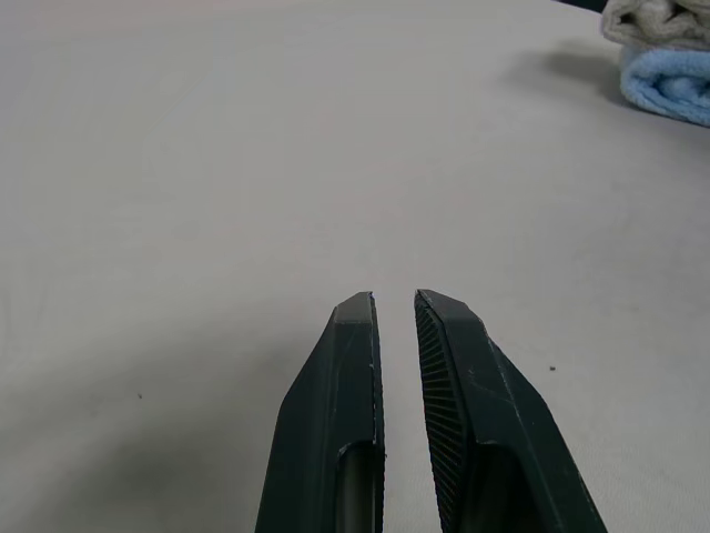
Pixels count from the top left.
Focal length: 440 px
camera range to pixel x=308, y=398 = 2.6 inches
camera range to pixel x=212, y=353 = 5.6 inches
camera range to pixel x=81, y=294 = 6.5 inches
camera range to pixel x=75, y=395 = 5.2 inches
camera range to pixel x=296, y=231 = 7.8 inches
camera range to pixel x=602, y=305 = 6.9 inches
